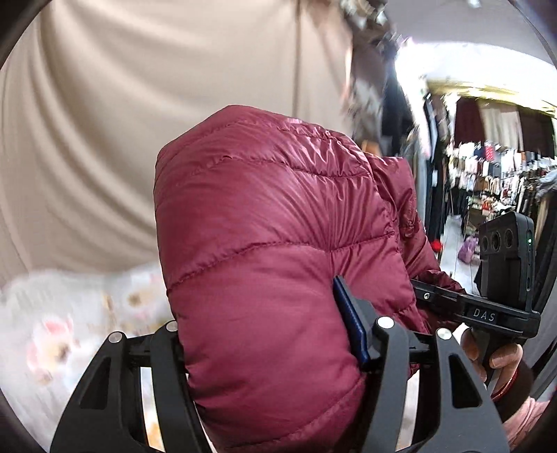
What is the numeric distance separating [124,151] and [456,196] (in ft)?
17.430

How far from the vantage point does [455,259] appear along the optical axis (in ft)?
8.572

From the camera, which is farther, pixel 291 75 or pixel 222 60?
pixel 291 75

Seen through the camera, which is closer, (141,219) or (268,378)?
(268,378)

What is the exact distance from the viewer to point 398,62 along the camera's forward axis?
2.416 ft

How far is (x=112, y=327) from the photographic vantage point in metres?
0.360

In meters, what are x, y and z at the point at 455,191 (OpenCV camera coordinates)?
(3.910, -0.813, 3.486)

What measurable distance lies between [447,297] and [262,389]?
192 mm

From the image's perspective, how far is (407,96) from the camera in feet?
2.413

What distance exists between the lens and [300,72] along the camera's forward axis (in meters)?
0.627

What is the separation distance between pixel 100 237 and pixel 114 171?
0.575ft

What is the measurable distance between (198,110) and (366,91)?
89.7 centimetres

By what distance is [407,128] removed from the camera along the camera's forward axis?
75.3cm

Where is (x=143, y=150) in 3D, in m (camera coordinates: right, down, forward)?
(-0.321, -0.188, 0.419)

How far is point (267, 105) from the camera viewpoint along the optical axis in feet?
1.966

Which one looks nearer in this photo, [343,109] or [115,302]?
[115,302]

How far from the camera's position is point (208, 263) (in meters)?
0.087
